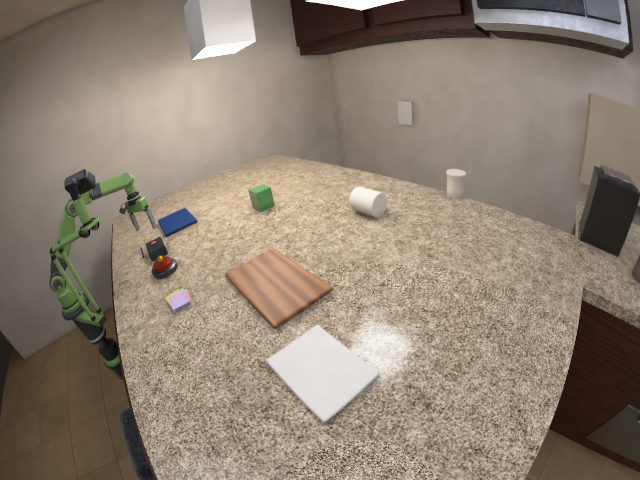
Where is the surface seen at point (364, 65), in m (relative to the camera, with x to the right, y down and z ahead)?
(0.517, -2.029, 2.661)

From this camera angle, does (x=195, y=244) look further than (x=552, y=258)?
Yes

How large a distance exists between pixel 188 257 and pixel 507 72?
267.4 centimetres

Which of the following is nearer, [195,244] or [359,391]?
[359,391]

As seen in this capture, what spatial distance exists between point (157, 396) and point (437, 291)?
83.1cm

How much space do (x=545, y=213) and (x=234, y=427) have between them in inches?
107.32

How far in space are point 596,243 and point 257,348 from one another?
138.2 centimetres

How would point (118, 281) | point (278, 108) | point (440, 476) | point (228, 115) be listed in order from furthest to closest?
point (278, 108)
point (228, 115)
point (118, 281)
point (440, 476)

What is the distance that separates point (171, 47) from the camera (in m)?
1.792

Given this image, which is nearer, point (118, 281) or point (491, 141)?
point (118, 281)

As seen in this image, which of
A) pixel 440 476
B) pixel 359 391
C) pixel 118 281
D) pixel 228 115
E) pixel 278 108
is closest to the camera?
pixel 440 476

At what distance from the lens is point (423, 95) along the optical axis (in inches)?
92.03

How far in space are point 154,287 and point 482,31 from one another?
261.2 cm

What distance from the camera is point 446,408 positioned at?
44.2cm

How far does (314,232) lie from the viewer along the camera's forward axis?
1.122 meters

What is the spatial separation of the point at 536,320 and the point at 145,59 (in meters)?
3.073

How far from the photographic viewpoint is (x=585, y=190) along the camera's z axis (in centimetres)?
146.1

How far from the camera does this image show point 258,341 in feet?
2.202

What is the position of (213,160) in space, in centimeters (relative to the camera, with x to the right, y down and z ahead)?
(-109.0, -81.4, 253.8)

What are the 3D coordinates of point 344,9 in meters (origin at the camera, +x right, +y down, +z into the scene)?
(0.226, -2.126, 1.847)

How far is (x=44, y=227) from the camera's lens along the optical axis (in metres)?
1.537

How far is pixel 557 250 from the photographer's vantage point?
779 mm

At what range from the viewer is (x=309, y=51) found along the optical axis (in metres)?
2.535
